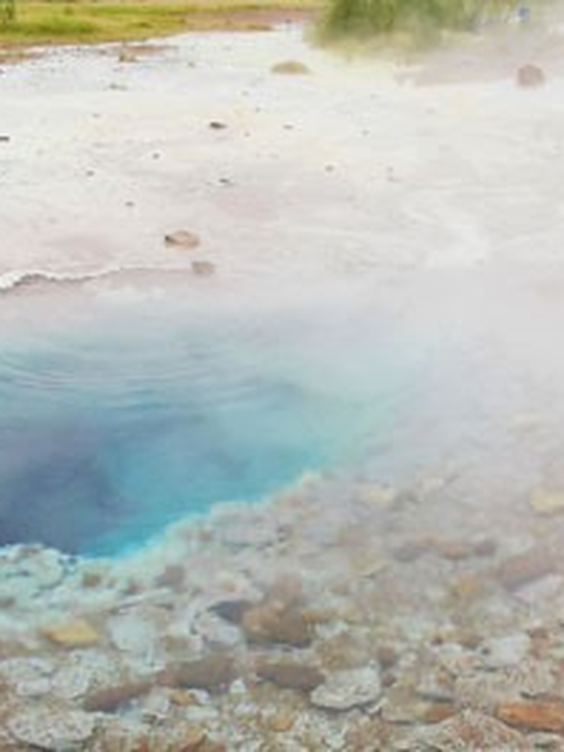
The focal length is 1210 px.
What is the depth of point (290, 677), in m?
4.68
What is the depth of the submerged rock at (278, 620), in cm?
501.2
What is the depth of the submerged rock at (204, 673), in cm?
467.6
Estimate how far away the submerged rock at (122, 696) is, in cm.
453.5
